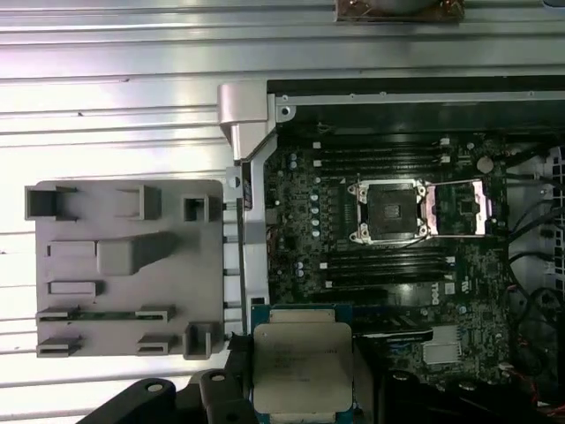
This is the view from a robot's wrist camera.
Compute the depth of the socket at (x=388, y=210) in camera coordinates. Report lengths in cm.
The depth is 41.0 cm.
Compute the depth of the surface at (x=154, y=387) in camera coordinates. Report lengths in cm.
The depth is 10.5 cm.
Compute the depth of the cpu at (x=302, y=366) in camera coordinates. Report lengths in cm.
The depth is 15.0 cm.
